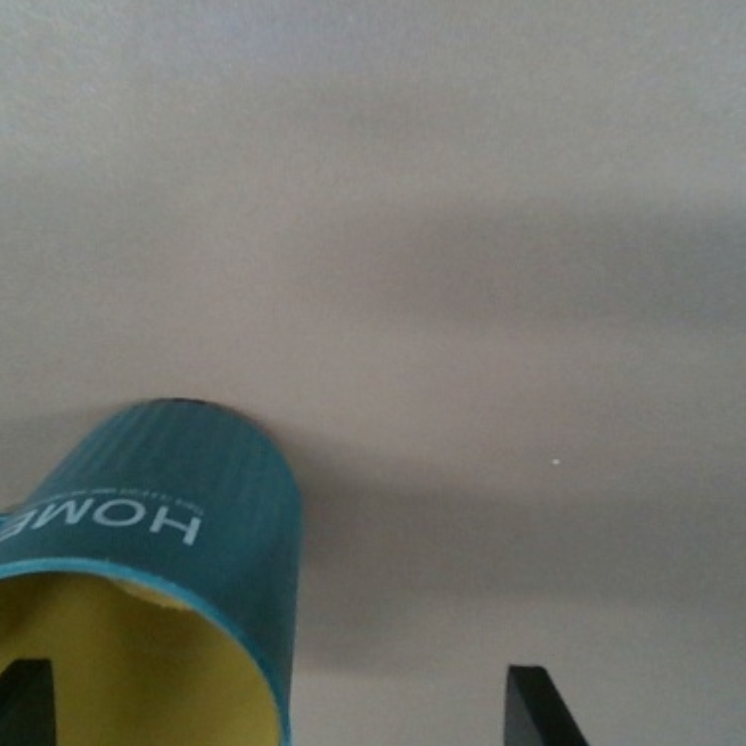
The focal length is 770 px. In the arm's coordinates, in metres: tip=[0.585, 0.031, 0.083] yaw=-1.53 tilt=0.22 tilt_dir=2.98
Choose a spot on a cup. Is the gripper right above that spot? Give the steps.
Cup: pixel (166, 540)
Spot straight below the gripper: (286, 681)
Gap right in the picture ≈ -0.026 m
Gap up in the picture ≈ 0.030 m
Picture right, in the arm's axes = (cos(yaw), sin(yaw)) = (cos(-1.53), sin(-1.53)) = (0.041, -0.999)
Picture up, in the arm's axes = (-sin(yaw), cos(yaw)) = (0.999, 0.041)
Move = gap right × picture right + gap up × picture up = -0.026 × (0.041, -0.999) + 0.030 × (0.999, 0.041) = (0.029, 0.027) m
New position = tip + move = (0.585, 0.031) + (0.029, 0.027) = (0.614, 0.058) m
Distance to move = √(0.029² + 0.027²) = 0.040 m
Lined up (within 0.02 m)? 0.040 ≥ 0.02, so no
